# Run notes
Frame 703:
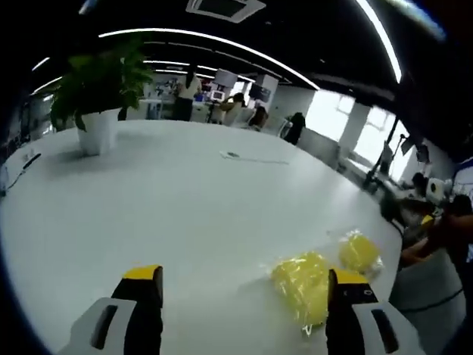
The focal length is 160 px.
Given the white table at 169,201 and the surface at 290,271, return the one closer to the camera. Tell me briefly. The surface at 290,271 sits closer.
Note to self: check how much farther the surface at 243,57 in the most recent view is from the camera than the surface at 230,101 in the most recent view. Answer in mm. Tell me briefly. The surface at 243,57 in the most recent view is farther by 1308 millimeters.
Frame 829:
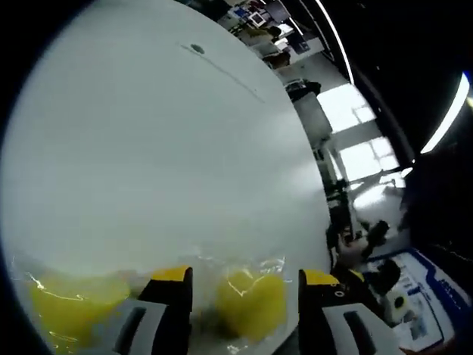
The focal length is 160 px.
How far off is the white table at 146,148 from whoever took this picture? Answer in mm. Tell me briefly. 133 millimeters, roughly.
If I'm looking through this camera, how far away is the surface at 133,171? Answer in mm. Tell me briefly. Close to 115 millimeters.
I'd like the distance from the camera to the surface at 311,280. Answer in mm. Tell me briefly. Approximately 77 millimeters.
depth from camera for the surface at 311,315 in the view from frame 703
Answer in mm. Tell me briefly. Around 100 millimeters.
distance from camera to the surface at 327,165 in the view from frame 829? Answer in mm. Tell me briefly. 1769 millimeters, roughly.
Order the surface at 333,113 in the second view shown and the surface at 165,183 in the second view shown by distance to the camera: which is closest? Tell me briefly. The surface at 165,183 in the second view shown is nearer.
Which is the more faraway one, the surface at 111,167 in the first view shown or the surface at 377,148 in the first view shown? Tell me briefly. Probably the surface at 377,148 in the first view shown.
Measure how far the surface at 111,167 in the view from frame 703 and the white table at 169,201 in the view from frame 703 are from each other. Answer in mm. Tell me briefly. Somewhere around 196 millimeters.
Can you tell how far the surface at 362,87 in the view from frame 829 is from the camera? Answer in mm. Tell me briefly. I'd say 2980 millimeters.
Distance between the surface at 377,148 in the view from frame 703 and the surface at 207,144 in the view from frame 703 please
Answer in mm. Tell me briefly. Straight line: 4494 millimeters.
